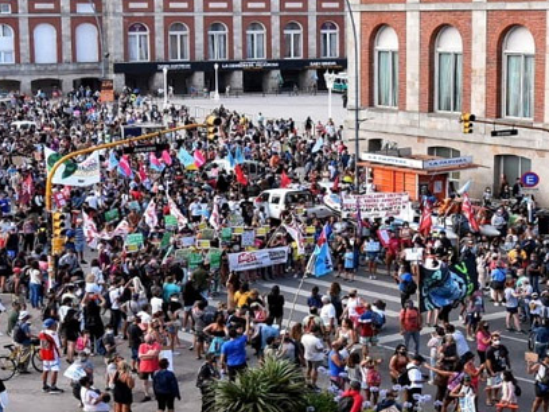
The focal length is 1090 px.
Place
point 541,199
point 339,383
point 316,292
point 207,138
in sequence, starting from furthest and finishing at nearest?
point 207,138 > point 541,199 > point 316,292 > point 339,383

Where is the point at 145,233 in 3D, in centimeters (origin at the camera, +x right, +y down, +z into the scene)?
(-371, 80, 3132)

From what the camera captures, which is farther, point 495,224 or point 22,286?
point 495,224

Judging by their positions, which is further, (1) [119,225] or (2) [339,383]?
(1) [119,225]

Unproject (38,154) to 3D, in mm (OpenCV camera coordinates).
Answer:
(-10213, -2220, 46379)

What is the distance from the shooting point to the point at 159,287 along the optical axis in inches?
1041

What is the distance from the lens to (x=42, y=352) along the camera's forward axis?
70.7 feet

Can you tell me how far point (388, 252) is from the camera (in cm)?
3183

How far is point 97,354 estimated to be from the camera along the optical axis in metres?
23.8

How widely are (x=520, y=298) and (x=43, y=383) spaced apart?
36.9ft

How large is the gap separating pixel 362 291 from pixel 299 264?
2420 mm

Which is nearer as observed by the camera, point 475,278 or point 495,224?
point 475,278

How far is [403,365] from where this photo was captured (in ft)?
65.5

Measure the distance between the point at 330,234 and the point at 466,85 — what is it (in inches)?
580

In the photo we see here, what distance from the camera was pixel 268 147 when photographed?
5012cm

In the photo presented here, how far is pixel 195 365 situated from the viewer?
77.4ft

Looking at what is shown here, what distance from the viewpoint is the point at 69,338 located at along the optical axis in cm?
2345

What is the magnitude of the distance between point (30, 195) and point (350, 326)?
63.2 ft

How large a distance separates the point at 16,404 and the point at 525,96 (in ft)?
89.6

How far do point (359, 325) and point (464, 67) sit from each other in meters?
22.7

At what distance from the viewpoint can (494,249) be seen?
98.4ft

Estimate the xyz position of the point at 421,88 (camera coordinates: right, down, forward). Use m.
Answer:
(6.08, -4.91, 45.91)

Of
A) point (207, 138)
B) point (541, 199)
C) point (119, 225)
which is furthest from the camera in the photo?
point (207, 138)
